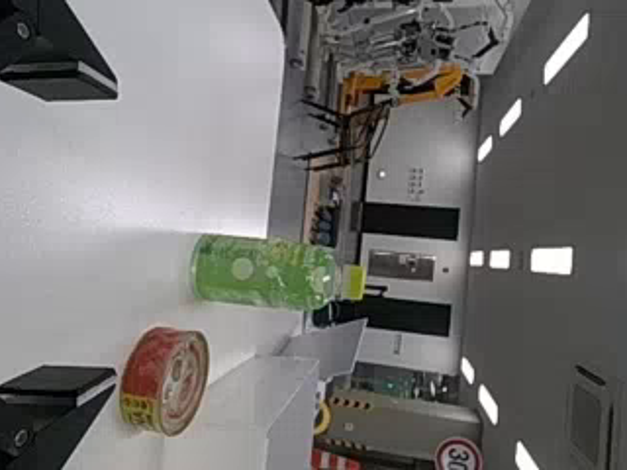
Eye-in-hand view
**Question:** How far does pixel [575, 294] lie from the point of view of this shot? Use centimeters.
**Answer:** 415.5 cm.

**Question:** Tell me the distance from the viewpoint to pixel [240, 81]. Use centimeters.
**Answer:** 46.5 cm.

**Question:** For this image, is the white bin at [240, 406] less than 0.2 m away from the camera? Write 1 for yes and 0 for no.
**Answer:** 0

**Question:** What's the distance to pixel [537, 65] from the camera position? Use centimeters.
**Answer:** 625.0 cm.

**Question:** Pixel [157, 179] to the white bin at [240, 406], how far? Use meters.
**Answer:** 0.215 m.

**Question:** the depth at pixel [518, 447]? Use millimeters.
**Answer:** 5326 mm.

